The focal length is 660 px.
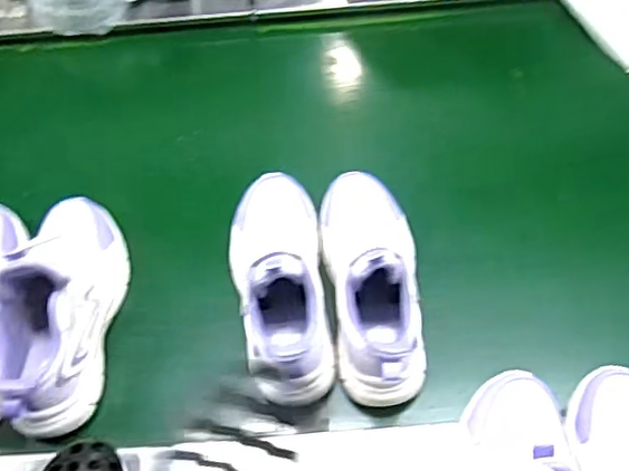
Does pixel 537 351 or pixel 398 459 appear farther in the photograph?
pixel 537 351

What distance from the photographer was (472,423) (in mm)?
571

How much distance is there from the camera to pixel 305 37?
921 mm

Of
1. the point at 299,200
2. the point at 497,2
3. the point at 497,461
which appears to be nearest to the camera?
the point at 497,461

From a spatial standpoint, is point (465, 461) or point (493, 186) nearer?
point (465, 461)

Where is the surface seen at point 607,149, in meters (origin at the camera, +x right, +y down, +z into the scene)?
(0.359, -0.106, 0.798)

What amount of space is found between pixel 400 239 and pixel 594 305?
0.284 metres

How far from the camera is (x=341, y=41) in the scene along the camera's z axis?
3.038 feet

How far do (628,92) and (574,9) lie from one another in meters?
0.134

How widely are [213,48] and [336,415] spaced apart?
1.925ft

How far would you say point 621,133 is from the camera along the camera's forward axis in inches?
31.39

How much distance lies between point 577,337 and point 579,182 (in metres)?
0.190

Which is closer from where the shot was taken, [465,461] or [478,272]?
[465,461]

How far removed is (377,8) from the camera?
0.926 m

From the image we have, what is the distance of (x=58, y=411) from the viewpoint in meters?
0.608

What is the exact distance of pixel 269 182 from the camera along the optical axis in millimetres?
710

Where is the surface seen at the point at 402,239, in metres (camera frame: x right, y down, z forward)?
(0.094, 0.004, 0.700)

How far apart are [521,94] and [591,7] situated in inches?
5.82

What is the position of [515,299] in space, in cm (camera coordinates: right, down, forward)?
(25.3, 8.1, 82.4)

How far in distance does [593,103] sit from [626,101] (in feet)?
0.133

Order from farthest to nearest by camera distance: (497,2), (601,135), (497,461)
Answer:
(497,2)
(601,135)
(497,461)

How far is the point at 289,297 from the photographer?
65.2 cm

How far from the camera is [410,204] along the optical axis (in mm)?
870
